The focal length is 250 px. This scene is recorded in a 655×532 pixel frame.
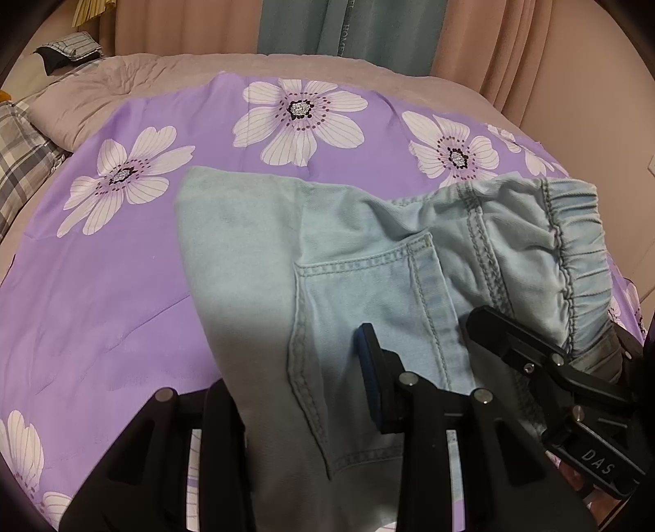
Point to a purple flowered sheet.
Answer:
[102,287]

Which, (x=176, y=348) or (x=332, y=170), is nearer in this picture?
(x=176, y=348)

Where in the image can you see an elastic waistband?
(581, 253)

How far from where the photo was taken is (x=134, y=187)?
25.2cm

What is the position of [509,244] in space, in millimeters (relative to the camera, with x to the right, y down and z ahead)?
(121, -17, 137)

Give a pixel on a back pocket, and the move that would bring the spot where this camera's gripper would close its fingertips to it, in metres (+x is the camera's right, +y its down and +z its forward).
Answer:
[368,294], offset (0.023, -0.020, 0.011)

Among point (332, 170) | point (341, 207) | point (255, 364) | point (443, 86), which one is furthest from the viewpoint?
point (443, 86)

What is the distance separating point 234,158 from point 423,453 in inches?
14.20

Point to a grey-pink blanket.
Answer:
(123, 81)

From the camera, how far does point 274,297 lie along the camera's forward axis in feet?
0.333

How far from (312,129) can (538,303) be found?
0.358 m

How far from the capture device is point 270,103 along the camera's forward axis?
0.341 metres

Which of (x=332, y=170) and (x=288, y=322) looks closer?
(x=288, y=322)

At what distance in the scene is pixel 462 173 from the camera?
1.154 ft

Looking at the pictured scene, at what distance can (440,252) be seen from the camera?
6.11 inches

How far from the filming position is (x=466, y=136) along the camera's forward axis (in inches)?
14.80

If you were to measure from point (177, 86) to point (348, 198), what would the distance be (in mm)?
504

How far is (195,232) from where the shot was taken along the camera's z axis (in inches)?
4.06

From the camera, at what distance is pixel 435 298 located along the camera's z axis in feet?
0.462

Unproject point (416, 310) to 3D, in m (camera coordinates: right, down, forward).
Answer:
(0.051, 0.024, 0.140)

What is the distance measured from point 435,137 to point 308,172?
0.241 meters
